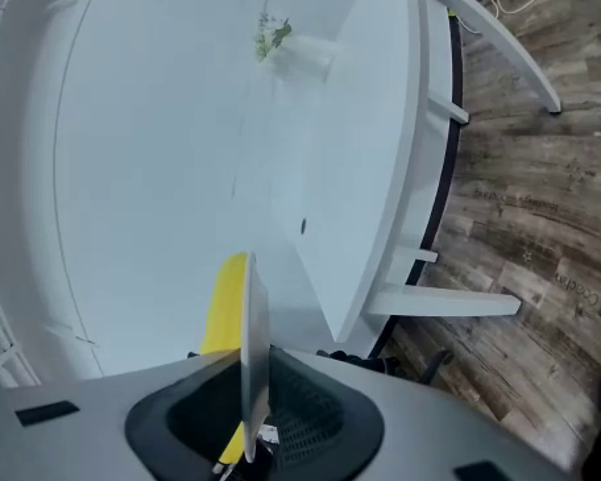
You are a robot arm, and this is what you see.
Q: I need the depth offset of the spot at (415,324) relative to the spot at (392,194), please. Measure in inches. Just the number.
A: 32.4
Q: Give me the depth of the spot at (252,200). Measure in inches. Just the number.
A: 34.6
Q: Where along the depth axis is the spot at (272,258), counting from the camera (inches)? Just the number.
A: 38.5
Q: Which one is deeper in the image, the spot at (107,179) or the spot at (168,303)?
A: spot at (168,303)
